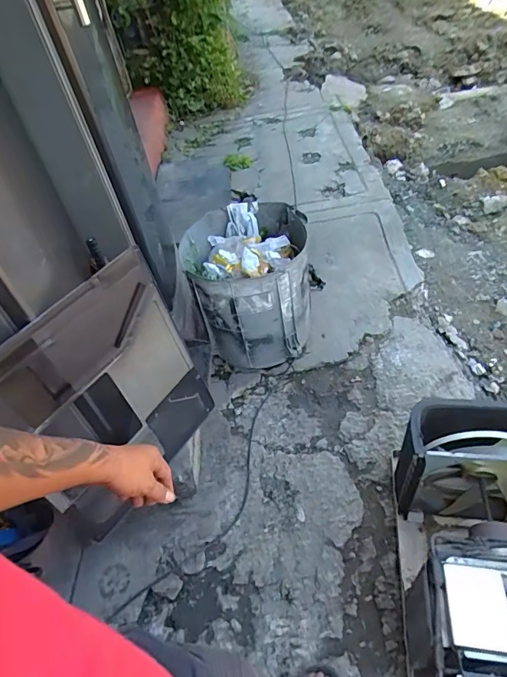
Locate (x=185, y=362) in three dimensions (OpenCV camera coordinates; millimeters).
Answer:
(-210, 72, 1342)

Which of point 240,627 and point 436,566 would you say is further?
point 240,627

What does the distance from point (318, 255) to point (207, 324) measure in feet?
2.571

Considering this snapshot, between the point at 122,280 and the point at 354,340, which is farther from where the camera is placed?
the point at 354,340

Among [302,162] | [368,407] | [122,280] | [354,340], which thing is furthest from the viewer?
[302,162]

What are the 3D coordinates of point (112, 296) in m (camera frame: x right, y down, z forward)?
(-0.349, -0.106, 1.063)

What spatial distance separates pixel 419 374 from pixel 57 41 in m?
1.625

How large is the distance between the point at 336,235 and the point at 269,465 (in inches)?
48.90

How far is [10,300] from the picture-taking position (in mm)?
889

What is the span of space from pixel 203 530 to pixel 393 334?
1.069 meters

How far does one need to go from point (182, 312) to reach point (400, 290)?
999mm

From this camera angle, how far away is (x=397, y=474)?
1.414 meters

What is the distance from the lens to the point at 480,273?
7.286 ft

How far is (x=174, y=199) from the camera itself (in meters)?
2.707

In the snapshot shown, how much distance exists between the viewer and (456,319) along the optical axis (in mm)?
2045

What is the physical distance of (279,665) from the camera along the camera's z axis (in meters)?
1.129

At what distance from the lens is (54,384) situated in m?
0.997

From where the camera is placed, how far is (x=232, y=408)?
166.4 centimetres

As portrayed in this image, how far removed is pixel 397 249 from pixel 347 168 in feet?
2.455

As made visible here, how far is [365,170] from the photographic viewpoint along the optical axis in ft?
7.810

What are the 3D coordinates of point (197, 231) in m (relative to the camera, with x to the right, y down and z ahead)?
(-0.225, -0.435, 1.716)

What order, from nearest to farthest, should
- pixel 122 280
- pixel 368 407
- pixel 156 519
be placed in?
1. pixel 122 280
2. pixel 156 519
3. pixel 368 407

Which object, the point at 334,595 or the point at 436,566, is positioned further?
the point at 334,595
